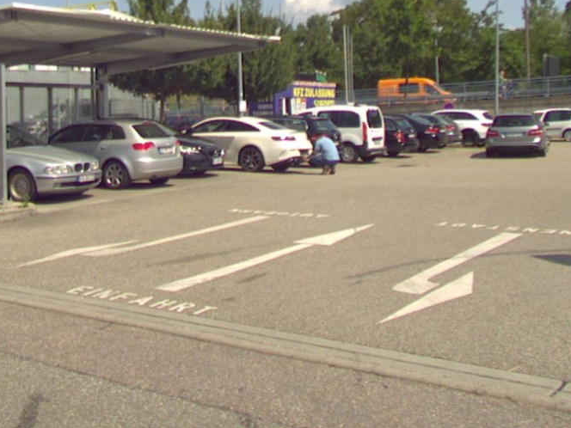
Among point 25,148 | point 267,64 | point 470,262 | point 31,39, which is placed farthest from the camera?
point 267,64

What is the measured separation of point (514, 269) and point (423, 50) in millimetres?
46766

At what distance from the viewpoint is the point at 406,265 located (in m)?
9.05

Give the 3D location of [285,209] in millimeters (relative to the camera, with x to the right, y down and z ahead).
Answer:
(-24, -84, 14184)

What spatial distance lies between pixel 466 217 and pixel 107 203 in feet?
20.6

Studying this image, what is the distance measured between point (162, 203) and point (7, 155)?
2.90 metres

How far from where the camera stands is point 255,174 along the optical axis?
22.0 meters

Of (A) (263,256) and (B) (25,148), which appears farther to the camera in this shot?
(B) (25,148)

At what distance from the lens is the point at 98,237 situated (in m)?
11.4

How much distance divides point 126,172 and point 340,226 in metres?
6.35

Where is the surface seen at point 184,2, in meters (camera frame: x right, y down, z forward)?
(-3.54, -7.25, 29.71)

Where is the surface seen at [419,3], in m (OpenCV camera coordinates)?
(8.19, -12.88, 54.85)

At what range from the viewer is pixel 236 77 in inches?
1302

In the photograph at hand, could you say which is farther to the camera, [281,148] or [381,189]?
[281,148]

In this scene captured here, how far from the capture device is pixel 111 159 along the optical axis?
56.4ft

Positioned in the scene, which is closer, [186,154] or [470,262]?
[470,262]

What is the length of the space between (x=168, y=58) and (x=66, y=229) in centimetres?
1047

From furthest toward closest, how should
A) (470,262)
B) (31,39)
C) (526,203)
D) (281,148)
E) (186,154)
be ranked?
1. (281,148)
2. (186,154)
3. (31,39)
4. (526,203)
5. (470,262)

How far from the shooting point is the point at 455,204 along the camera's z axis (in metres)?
14.1

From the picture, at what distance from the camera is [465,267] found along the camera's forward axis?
29.5 feet

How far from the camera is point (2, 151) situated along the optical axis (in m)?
13.8

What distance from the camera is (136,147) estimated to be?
55.9 feet

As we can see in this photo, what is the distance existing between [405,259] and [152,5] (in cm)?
2127
